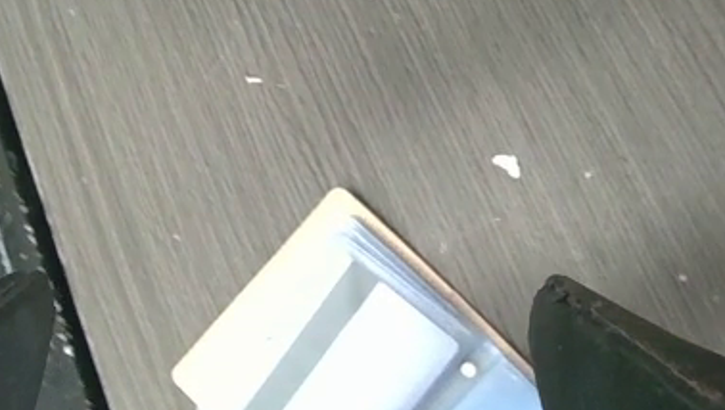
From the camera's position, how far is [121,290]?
345 millimetres

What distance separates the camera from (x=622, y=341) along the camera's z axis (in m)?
0.112

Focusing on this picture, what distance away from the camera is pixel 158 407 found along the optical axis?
33.6cm

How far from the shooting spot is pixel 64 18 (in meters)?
0.362

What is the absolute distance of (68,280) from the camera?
354 mm

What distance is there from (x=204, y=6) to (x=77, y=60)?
0.217 feet

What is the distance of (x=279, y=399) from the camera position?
0.997ft

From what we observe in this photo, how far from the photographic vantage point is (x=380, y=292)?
11.68 inches

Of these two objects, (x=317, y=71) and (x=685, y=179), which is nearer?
(x=685, y=179)

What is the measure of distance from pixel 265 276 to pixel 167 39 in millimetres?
112

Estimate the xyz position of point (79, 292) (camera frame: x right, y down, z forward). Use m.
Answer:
(-0.123, 0.038, 0.351)

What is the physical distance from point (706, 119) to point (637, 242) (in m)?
0.045

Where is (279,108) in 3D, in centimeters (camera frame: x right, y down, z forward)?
(-3.3, -3.8, 32.6)

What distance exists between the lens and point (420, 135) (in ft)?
1.006

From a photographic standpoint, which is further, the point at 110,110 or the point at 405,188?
the point at 110,110

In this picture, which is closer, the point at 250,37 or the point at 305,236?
the point at 305,236

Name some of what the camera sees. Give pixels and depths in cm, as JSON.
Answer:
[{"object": "pale card", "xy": [342, 384], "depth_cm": 29.7}]

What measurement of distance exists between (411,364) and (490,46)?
0.381ft
